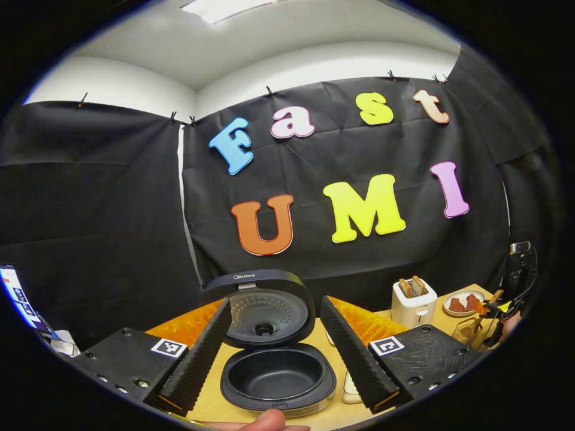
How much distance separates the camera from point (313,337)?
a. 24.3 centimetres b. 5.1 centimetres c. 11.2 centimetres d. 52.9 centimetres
d. 52.9 centimetres
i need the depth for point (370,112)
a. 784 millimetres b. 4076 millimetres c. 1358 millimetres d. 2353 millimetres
a. 784 millimetres
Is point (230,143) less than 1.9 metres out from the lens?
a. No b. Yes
b. Yes
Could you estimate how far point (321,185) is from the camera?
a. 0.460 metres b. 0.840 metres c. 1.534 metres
b. 0.840 metres
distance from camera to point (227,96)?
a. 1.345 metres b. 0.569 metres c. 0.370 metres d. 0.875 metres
a. 1.345 metres
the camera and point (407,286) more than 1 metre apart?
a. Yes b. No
b. No
